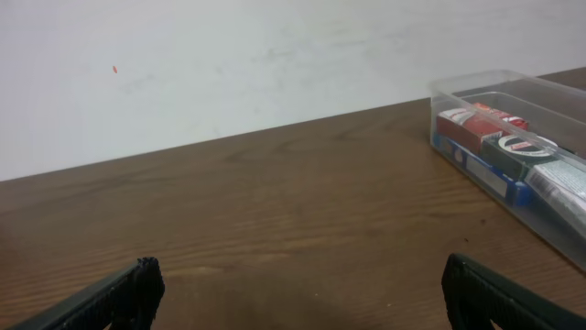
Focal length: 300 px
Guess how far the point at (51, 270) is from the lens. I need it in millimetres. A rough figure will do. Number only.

349

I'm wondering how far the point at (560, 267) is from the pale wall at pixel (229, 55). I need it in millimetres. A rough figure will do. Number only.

535

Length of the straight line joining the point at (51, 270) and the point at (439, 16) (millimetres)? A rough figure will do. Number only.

731

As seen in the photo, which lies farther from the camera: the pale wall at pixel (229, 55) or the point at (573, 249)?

pale wall at pixel (229, 55)

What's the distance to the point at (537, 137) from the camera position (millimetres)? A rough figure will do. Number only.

336

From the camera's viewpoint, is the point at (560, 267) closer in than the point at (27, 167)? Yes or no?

yes

